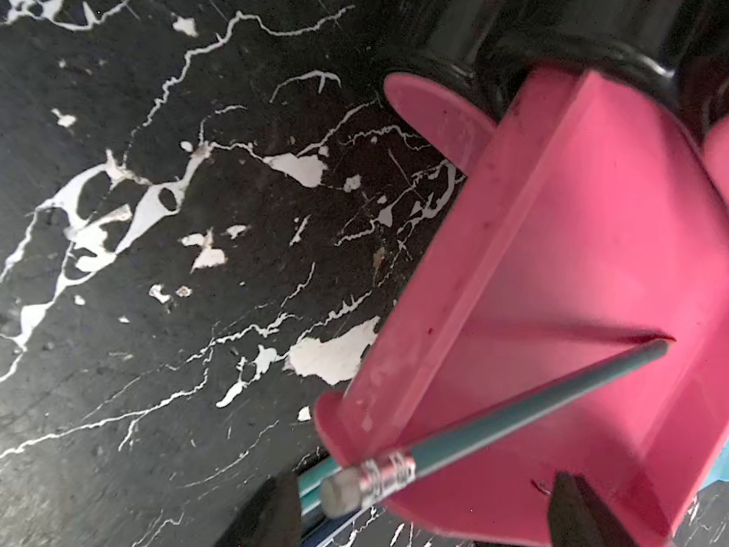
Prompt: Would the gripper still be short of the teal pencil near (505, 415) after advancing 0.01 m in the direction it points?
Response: Yes

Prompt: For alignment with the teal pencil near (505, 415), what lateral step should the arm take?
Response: Roughly 1.9 cm right for the teal pencil near (505, 415).

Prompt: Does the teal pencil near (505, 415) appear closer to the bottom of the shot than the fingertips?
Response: No.

